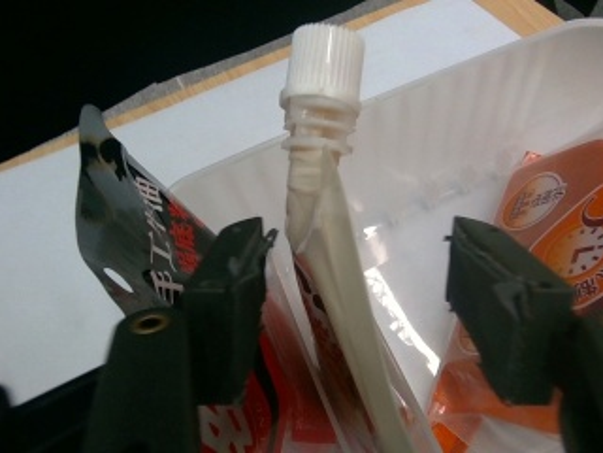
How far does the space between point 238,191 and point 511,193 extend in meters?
0.148

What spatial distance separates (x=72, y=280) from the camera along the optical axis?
0.884 feet

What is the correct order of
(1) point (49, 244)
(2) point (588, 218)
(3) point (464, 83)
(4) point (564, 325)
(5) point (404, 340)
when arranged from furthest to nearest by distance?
(1) point (49, 244)
(5) point (404, 340)
(3) point (464, 83)
(2) point (588, 218)
(4) point (564, 325)

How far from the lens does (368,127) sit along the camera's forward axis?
18.9 centimetres

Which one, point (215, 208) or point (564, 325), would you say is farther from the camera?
point (215, 208)

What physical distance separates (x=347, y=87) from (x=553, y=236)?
0.134 meters

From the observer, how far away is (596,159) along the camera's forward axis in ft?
0.576

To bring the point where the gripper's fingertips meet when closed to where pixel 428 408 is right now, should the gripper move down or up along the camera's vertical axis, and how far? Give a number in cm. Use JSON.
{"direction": "down", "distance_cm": 8.2}

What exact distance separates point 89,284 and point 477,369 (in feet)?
0.758

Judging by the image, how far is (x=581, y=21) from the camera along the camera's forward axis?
0.618ft

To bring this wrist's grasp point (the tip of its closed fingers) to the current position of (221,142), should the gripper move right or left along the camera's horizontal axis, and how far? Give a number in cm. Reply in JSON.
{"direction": "left", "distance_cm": 7.5}

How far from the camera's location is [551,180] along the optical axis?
0.195 metres

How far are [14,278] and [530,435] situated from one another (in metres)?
0.307

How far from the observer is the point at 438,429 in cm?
18.2

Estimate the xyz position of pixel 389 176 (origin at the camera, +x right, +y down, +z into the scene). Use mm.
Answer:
(48, -27, 223)

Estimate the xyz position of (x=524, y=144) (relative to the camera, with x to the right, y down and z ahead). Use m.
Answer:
(0.138, -0.050, 0.244)

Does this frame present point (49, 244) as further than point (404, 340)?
Yes

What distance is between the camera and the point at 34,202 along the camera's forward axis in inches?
12.23

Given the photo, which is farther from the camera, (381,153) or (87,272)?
(87,272)

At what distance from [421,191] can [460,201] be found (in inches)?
1.07

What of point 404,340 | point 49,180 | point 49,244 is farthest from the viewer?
point 49,180

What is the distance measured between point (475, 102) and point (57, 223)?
0.928 feet

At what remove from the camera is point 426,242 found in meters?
0.240

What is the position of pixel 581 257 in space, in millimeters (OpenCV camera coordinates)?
(107, 12, 150)

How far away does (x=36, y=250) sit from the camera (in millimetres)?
288

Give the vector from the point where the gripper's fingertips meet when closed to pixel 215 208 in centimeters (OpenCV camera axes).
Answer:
(-5.3, -1.4, 7.6)

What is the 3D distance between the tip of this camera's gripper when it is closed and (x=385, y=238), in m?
0.139
